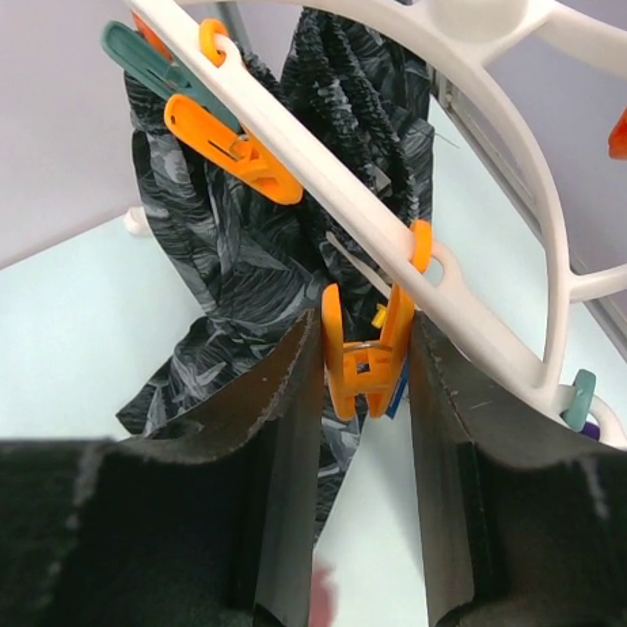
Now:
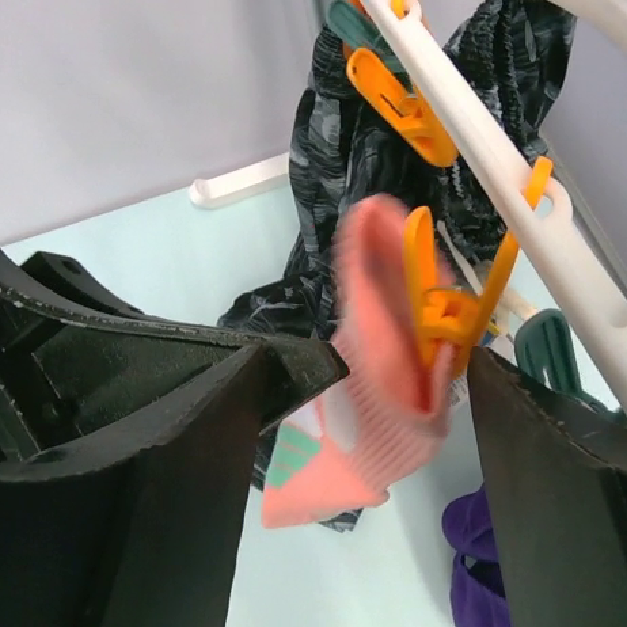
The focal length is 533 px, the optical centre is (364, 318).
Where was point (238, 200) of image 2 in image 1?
hidden
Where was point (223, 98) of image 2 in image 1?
hidden
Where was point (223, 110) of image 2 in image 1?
hidden
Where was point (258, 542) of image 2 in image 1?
hidden
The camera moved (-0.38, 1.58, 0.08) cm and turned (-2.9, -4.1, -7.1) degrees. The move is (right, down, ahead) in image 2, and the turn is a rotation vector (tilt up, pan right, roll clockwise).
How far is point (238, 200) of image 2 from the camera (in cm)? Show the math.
In image 1: hidden, so can't triangulate
Estimated depth ≈ 60.6 cm
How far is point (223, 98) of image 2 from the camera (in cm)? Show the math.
In image 1: hidden, so can't triangulate
Estimated depth ≈ 59.4 cm
